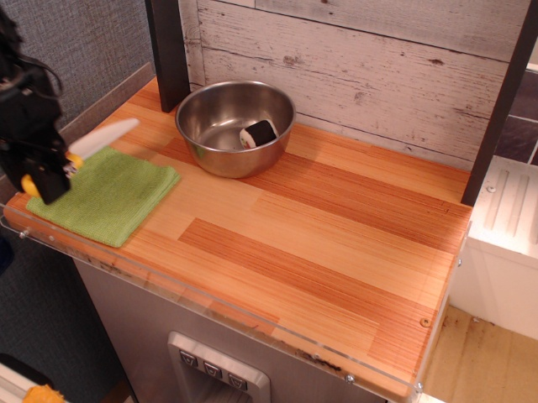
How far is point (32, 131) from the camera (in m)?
0.396
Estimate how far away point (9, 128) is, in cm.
38.3
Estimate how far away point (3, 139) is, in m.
0.394
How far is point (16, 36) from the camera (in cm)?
37.7
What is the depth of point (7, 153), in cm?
42.1
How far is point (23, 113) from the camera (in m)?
0.387
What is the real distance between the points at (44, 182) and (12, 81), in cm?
8.2
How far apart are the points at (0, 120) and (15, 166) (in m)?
0.060
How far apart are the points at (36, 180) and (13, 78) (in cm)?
8.2
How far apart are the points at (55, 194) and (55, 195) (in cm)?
0.1
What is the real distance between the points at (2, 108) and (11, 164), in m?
0.070
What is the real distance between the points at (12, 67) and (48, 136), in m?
0.055
